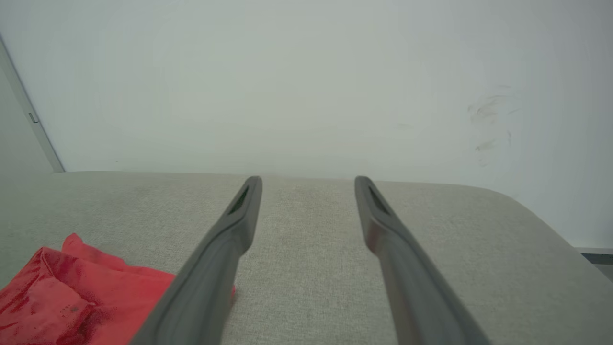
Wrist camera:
[request] Distance of point 516,242 from the lens (centimetres)? Leave out the unit.
[reply] 30.1
[request] Checking: how far is point 197,205 from my camera right now (centimetres)? Leave out the unit.
[reply] 38.4
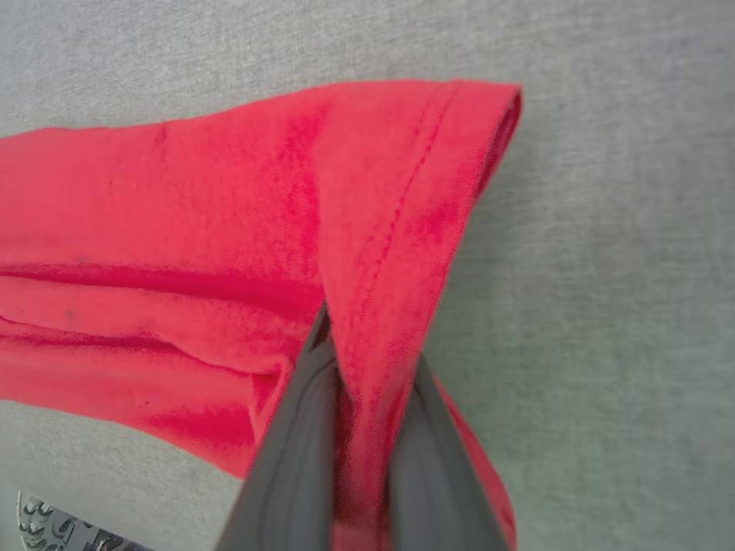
[request] Distance of the garment near 173,230 from the lens (centimetres)? Leave out the unit.
[reply] 14.1
[request] Checking: how far is point 489,204 from my camera right now (centimetres)? Leave out the unit.
[reply] 11.1
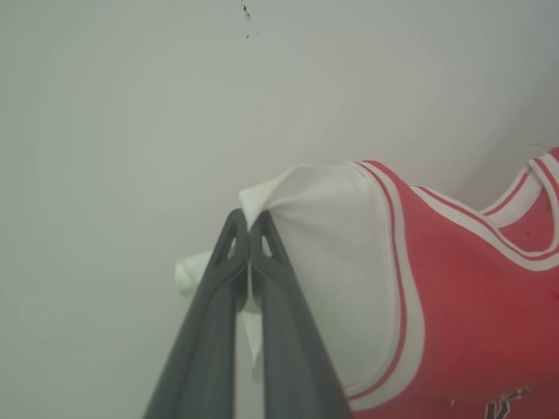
[request] Distance of the plain pale wall near 54,135 from the lens (centimetres)? Leave out the unit.
[reply] 23.0
[request] Checking: how far is point 120,39 from my camera right now (centimetres)? Leave out the unit.
[reply] 22.5
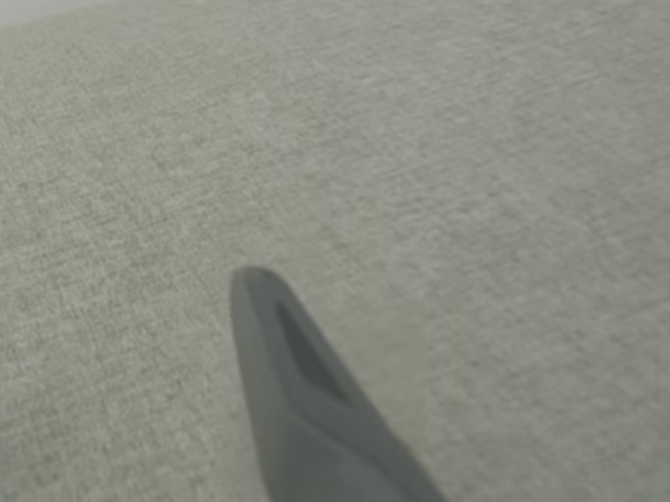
[request] Distance of point 438,393 from the lens (centimetres)? Leave out the unit.
[reply] 13.9
[request] Checking: how far is point 448,23 from my camera right now (centimetres)? Leave out the unit.
[reply] 25.3
